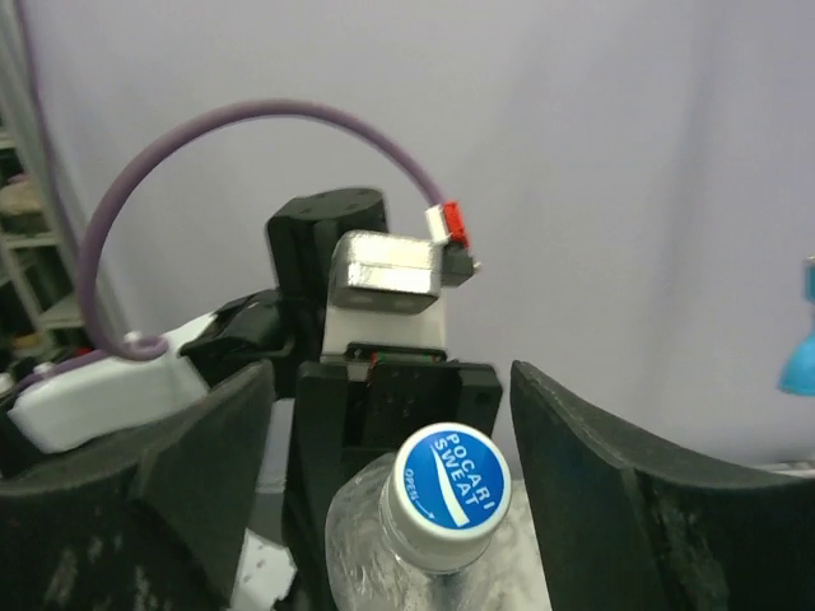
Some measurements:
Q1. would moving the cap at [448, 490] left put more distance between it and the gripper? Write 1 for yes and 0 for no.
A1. 0

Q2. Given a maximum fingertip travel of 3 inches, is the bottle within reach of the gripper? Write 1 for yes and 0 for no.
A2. 1

